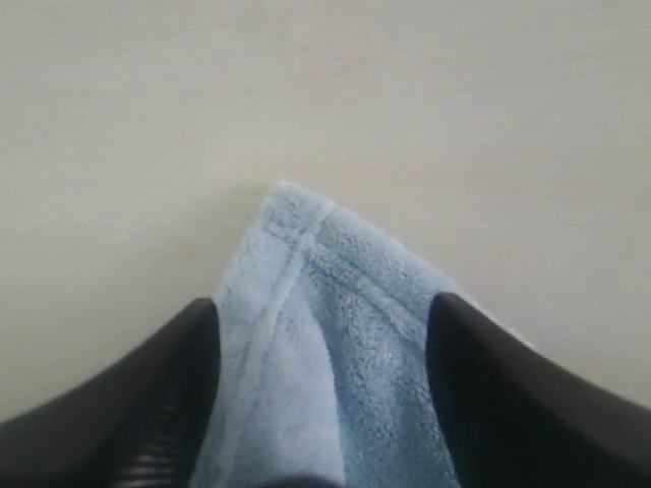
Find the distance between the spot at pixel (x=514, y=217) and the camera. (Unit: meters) Approx. 0.160m
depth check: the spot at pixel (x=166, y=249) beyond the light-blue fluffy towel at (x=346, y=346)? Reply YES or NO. YES
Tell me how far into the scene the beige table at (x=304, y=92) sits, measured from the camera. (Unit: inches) Approx. 7.3in
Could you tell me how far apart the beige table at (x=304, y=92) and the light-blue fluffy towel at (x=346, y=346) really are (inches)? Approx. 3.7in
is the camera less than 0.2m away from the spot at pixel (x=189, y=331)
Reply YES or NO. YES
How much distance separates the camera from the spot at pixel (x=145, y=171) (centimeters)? Approx. 19.9cm
